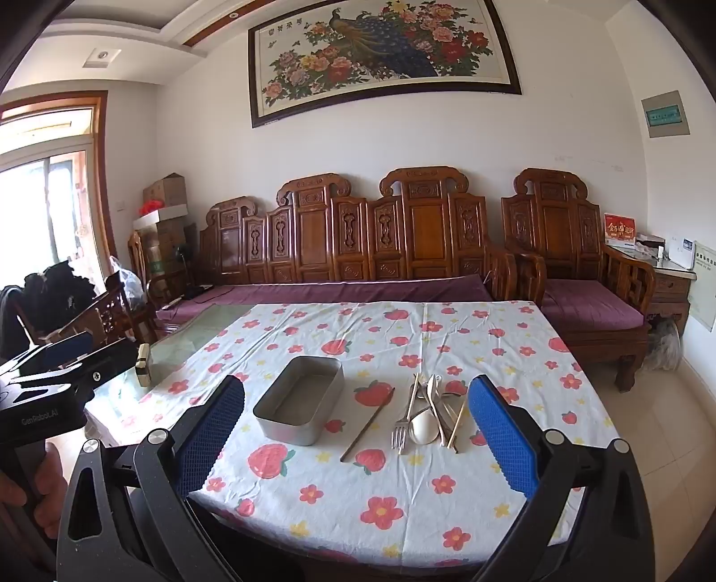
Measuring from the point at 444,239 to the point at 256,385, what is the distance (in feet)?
4.152

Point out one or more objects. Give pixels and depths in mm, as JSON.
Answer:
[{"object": "flowered cloth", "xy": [402, 492], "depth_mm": 325}, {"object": "white spoon", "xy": [425, 428], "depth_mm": 416}, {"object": "small wooden block", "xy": [144, 364], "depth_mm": 605}, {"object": "empty metal tin", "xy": [300, 411], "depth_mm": 516}, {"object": "fork", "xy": [401, 430], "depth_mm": 441}]

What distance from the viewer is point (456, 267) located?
148.3 cm

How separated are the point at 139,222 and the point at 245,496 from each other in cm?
230.1

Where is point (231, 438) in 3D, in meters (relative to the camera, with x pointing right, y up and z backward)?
(-0.241, -0.262, -0.448)

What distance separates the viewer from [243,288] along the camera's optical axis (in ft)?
5.873

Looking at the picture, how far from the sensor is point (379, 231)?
5.188 ft

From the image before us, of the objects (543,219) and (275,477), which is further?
(543,219)

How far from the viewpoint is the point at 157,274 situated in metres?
1.730

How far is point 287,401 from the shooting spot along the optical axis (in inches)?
21.46

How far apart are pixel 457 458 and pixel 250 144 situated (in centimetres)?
211.3

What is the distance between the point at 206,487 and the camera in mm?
333

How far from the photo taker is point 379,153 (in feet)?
4.892

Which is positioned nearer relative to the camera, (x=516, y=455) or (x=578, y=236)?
(x=516, y=455)

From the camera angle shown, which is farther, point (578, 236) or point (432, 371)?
point (578, 236)

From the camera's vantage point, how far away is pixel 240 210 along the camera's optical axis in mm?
1823

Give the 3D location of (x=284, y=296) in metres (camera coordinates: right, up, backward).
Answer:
(-0.404, 0.032, -1.515)

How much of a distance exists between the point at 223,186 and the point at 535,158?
86.04 inches
